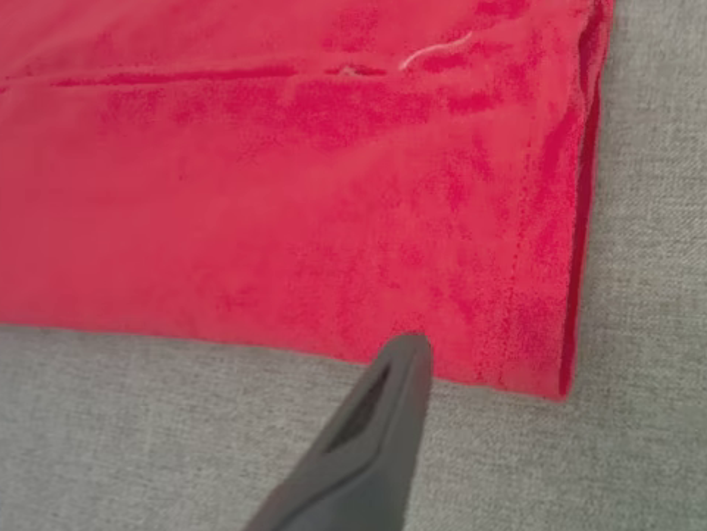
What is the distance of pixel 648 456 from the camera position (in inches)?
5.62

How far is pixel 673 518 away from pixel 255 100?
15.8cm

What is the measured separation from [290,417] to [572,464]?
7.2cm

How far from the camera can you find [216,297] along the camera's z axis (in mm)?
210

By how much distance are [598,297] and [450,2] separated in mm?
97

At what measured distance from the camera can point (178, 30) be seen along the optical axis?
0.255 metres

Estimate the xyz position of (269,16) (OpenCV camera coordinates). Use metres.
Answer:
(-0.025, -0.077, 0.237)

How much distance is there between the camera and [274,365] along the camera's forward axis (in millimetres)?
197

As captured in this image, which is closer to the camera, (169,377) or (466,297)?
(466,297)

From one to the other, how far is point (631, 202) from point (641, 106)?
0.026m

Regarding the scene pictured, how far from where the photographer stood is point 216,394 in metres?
0.204

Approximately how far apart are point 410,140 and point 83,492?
127mm

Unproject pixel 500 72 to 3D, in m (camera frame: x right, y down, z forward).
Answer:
(0.035, -0.048, 0.177)

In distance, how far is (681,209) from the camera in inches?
6.03

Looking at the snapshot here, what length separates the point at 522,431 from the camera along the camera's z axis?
0.158m

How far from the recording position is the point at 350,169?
19.6 cm

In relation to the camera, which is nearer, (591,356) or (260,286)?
(591,356)

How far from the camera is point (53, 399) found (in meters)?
0.234

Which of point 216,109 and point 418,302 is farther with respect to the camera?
point 216,109

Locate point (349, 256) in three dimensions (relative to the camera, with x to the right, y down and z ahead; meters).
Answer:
(-0.001, -0.002, 0.188)
